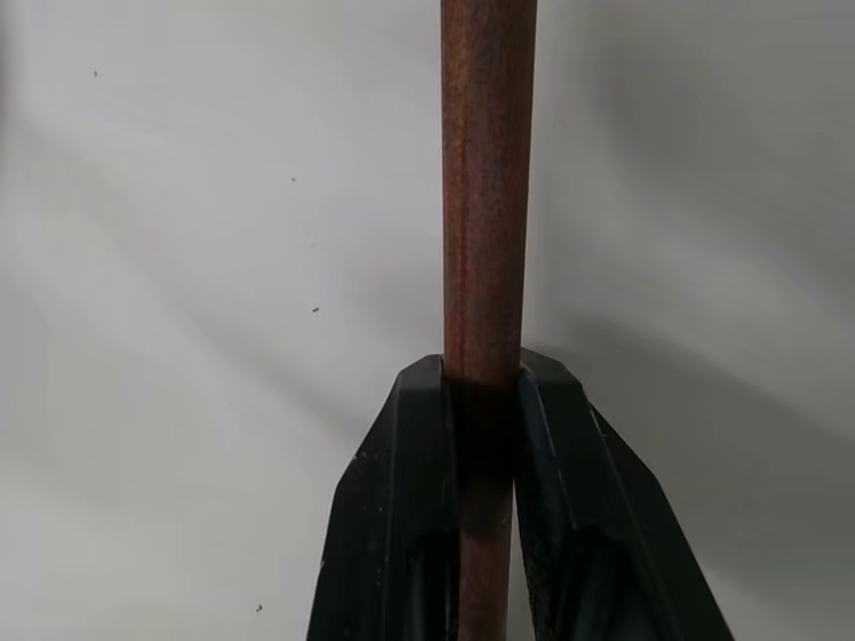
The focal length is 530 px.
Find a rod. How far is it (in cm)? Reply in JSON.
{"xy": [488, 34], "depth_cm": 6.6}
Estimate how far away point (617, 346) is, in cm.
10.5
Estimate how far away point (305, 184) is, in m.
0.114
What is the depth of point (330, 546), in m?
0.061
